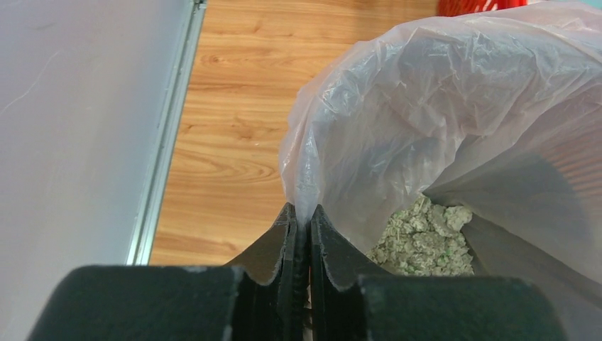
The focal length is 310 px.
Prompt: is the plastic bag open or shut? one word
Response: open

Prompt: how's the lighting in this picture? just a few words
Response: fairly bright, with some soft shadows

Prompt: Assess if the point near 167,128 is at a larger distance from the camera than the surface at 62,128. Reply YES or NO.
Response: YES

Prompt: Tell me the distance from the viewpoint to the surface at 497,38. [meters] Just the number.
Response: 0.146

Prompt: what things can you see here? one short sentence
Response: a translucent plastic bag with pale crumbly stuff inside, a wood-look surface, a white panel with a grey edge, something red at the top, and black gripper fingers.

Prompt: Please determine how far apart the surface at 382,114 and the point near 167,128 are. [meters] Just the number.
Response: 0.411

